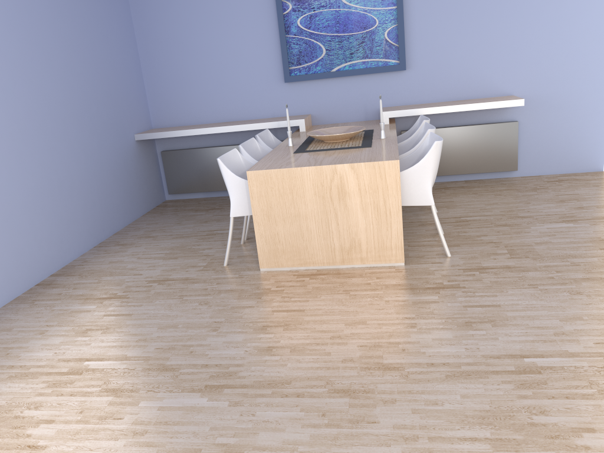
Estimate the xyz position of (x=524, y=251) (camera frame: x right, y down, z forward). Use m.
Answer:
(1.50, 0.17, 3.52)

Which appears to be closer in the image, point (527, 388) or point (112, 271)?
point (527, 388)

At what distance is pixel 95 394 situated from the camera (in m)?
2.42

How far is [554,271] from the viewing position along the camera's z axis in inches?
125

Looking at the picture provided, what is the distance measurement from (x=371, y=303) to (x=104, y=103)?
134 inches

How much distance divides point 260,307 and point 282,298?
162 millimetres

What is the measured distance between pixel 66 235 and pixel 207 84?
2318 mm

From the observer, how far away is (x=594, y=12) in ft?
16.1

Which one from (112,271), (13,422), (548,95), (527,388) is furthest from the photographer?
(548,95)

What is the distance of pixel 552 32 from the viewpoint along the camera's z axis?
16.5ft

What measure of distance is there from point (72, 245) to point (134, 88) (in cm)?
203

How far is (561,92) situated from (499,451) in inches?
173

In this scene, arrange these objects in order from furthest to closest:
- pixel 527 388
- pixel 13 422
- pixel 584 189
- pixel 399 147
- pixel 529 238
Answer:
pixel 584 189
pixel 399 147
pixel 529 238
pixel 13 422
pixel 527 388

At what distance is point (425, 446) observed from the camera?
6.17 ft

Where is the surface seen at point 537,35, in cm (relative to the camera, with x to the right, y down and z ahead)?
(228, -184, 505)

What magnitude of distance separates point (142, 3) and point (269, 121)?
190cm

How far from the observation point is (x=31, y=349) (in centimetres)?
292

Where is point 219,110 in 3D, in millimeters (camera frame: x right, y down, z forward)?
(-907, -1277, 5764)

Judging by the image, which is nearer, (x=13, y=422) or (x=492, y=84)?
(x=13, y=422)

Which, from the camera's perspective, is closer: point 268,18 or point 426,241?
point 426,241

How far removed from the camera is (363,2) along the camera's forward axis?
202 inches

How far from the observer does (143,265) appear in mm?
4075

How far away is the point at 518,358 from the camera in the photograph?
2.34 m
